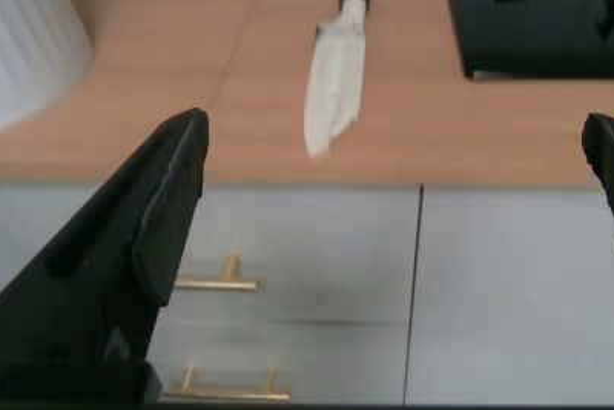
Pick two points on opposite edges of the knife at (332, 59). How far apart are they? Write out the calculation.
Physical span ≈ 4.0 cm
Edge pixels: (312, 57), (364, 64)
Span in pixels = √((364 − 312)² + (64 − 57)²) = 52 px
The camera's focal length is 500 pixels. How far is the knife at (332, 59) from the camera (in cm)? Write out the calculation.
Distance = focal length × physical span / span in pixels = 500 × 4.0 / 52 = 38.5 cm
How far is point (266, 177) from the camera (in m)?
0.335
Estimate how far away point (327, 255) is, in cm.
42.4
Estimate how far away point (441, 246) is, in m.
0.403
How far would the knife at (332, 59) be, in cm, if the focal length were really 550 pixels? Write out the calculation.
Distance = focal length × physical span / span in pixels = 550 × 4.0 / 52 = 42.3 cm
